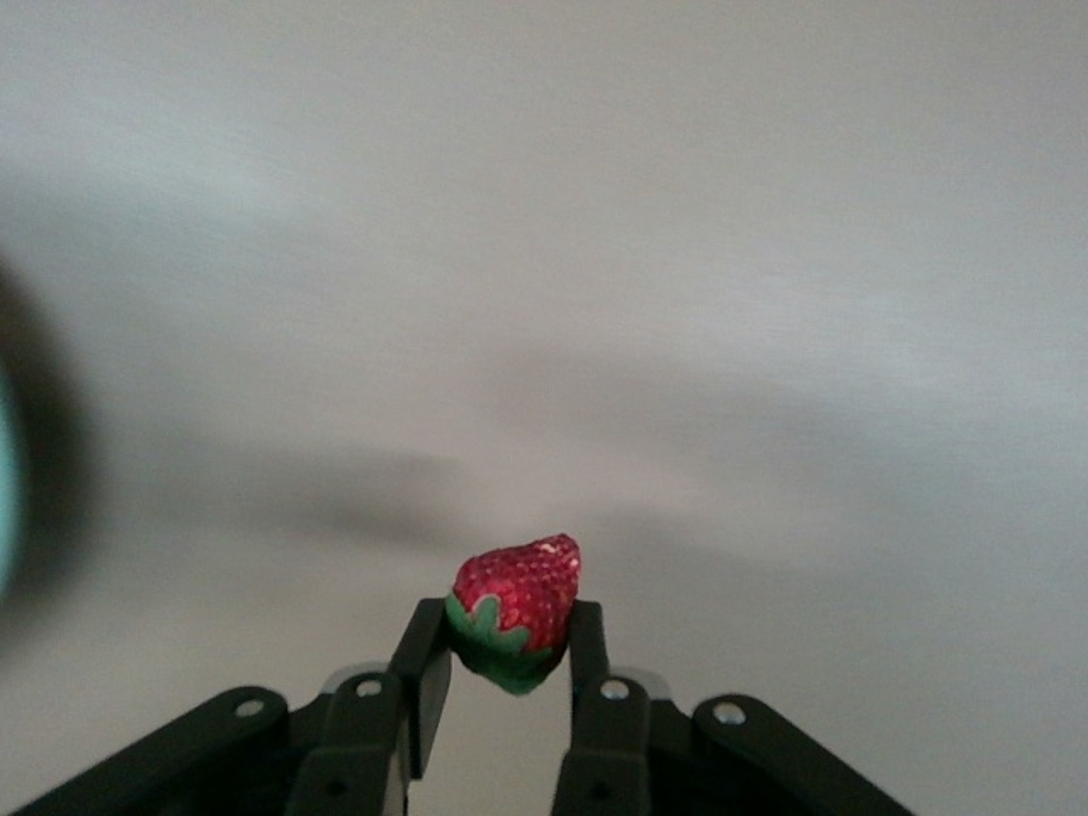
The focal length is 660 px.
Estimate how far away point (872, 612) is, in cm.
25.3
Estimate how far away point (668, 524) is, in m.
0.242
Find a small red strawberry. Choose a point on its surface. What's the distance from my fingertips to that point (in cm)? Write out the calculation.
Where the fingertips would meet: at (508, 664), depth ≈ 16.4 cm
Small red strawberry: at (517, 587), depth ≈ 14.4 cm
Ahead = object depth − fingertip depth = 14.4 − 16.4 = -2.0 cm
Right of the fingertips ≈ 0.3 cm
Down from the fingertips ≈ -2.5 cm
Distance = √(ahead² + right² + down²) = √((-2.0)² + 0.3² + (-2.5)²) = 3.2 cm
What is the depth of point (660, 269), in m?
0.226
